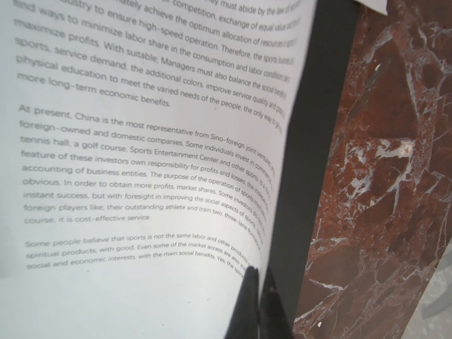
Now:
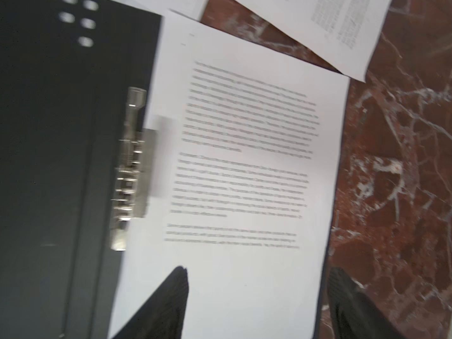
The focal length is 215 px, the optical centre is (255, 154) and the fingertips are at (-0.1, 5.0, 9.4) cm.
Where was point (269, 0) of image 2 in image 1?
out of view
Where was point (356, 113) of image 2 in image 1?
[363, 74]
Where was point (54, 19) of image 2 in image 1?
out of view
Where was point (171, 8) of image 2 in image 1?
out of view
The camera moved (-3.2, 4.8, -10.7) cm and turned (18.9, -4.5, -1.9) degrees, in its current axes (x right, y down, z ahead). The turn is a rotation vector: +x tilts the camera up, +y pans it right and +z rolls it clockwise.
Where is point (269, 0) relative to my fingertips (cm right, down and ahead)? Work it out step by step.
Match in image 1: out of view, so can't triangulate
Depth ≈ 23.1 cm
Right of the camera ≈ 1.5 cm
Down from the camera ≈ -15.5 cm
From the fingertips = (right, down, depth) - fingertips = (1.5, -15.5, 23.1) - (-0.1, 5.0, 9.4) = (1.6, -20.5, 13.7) cm
Is that point where the fingertips would close? no
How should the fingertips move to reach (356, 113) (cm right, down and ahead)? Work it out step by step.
Match in image 1: (363, 74)
Lens distortion: small
With the camera's turn undone = (363, 74) rotated by (-18.9, 4.5, 1.9) degrees = (379, 150)
Shift in y = 150 - 113 = 37 px
Pixels from centre = 150 - 154 = -4 px
Depth = (focal length * move down - pixels from centre * move ahead) / shift = (215 * 4.8 - (-4) * (-10.7)) / 37 = (1032 - 42.8) / 37 = 989.2 / 37 = 26.7 cm
Right of the camera ≈ 12.6 cm
Down from the camera ≈ -4.7 cm
From the fingertips = (right, down, depth) - fingertips = (12.6, -4.7, 26.7) - (-0.1, 5.0, 9.4) = (12.7, -9.7, 17.3) cm
Is that point where the fingertips would close? no
